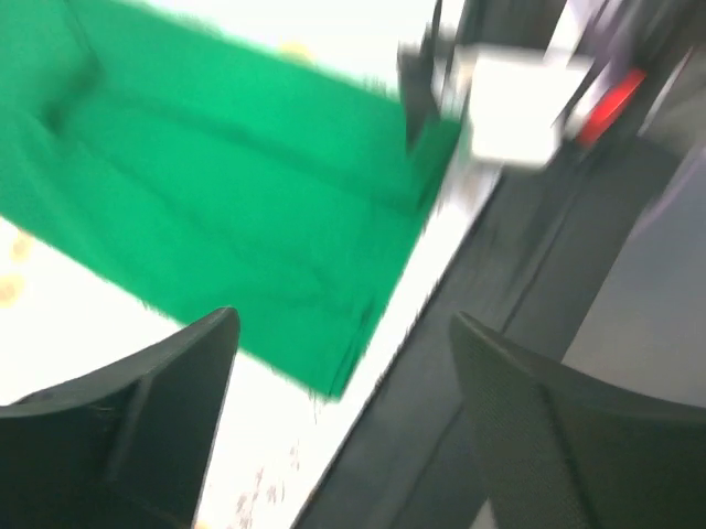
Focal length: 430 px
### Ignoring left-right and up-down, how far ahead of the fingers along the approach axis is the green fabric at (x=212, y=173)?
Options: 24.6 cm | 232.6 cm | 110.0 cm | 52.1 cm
24.6 cm

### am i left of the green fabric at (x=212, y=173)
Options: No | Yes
No

